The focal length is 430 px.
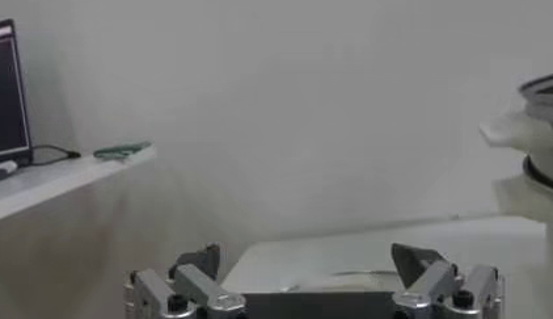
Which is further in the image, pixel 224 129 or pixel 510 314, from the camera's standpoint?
pixel 224 129

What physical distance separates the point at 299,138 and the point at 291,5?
0.211m

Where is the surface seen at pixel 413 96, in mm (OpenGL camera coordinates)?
(212, 97, -658)

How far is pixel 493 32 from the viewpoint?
24.04 inches

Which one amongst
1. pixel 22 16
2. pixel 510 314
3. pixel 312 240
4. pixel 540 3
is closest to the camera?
pixel 510 314

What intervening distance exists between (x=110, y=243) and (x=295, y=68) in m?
0.500

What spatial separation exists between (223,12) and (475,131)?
0.440 m

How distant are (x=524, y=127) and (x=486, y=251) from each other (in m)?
0.280

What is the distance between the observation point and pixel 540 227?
59.0 centimetres

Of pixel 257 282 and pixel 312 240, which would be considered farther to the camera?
pixel 312 240

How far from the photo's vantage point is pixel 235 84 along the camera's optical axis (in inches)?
28.46

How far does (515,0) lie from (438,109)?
0.601 feet

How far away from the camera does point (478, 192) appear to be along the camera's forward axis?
2.186 feet

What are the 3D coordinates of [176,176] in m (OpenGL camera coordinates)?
(-0.182, -0.031, -0.787)

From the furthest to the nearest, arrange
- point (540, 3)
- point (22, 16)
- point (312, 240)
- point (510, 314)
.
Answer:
1. point (22, 16)
2. point (312, 240)
3. point (540, 3)
4. point (510, 314)

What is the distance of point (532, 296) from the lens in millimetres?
445

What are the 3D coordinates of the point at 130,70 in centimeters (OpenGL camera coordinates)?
(-25.8, 15.8, -76.3)

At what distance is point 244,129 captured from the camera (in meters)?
0.736

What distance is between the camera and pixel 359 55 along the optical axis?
2.178ft

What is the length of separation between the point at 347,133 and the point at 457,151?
0.564 ft

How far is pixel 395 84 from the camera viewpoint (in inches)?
26.02

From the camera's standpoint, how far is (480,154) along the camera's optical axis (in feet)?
2.144

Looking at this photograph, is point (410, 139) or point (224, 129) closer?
point (410, 139)
